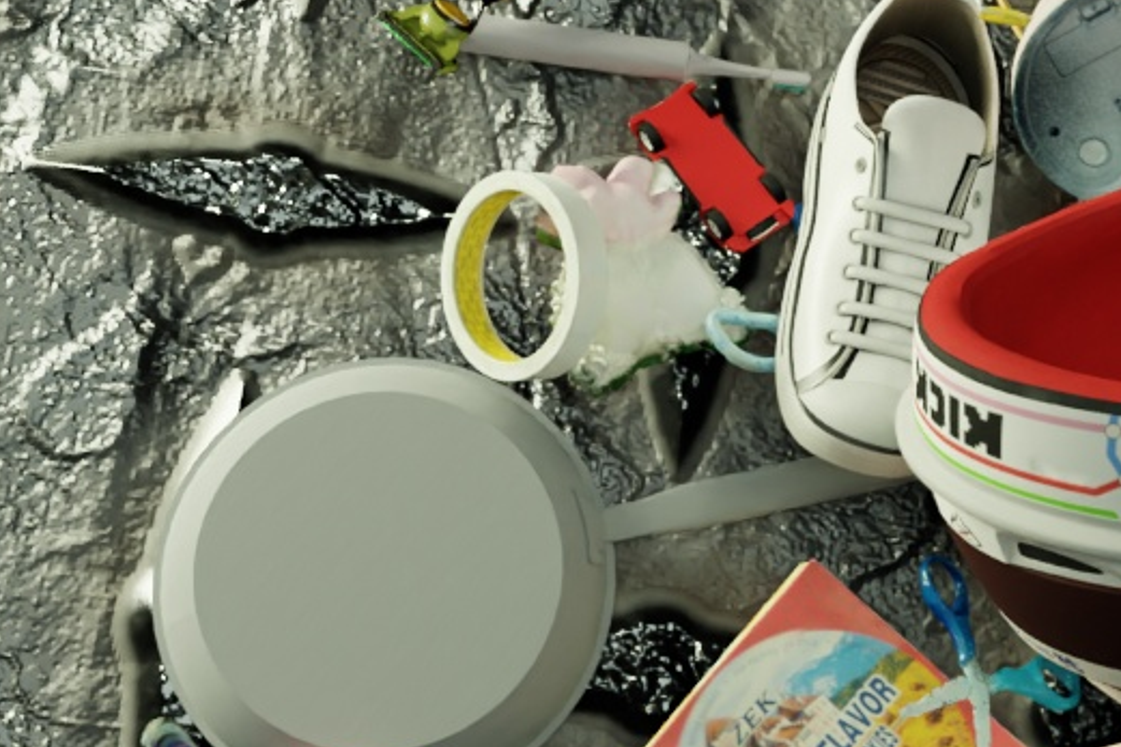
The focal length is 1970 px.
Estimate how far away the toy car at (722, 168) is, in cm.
94.0
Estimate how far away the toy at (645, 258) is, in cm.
91.4
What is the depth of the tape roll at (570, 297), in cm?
88.4
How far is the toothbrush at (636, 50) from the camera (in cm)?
95.5
